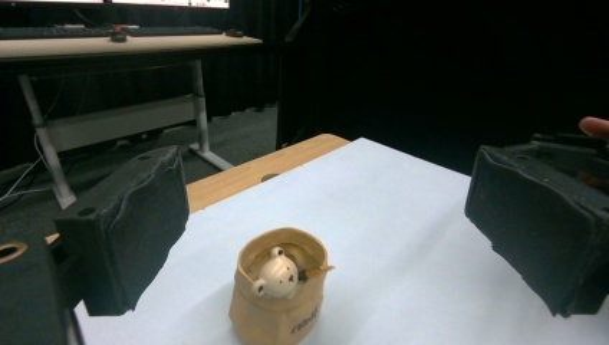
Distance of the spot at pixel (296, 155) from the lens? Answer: around 644 millimeters
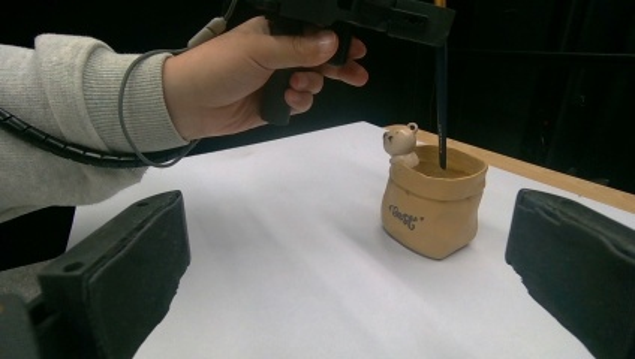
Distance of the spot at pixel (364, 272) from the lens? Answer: around 265 millimeters
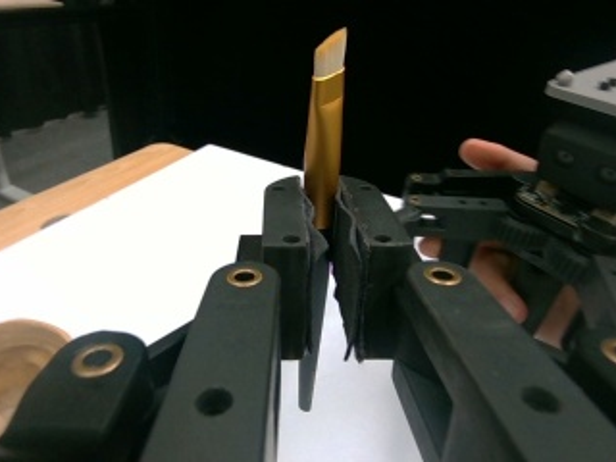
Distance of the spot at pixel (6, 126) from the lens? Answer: around 1965 millimeters
